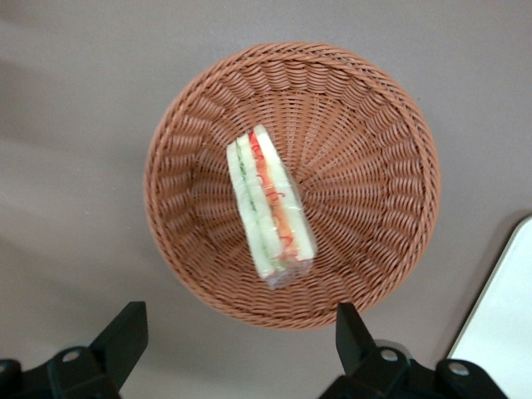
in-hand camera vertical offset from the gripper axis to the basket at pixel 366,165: 6 centimetres up
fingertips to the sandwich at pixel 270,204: 13 centimetres
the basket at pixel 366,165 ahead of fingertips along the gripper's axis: 20 centimetres
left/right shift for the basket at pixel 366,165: 12 centimetres right
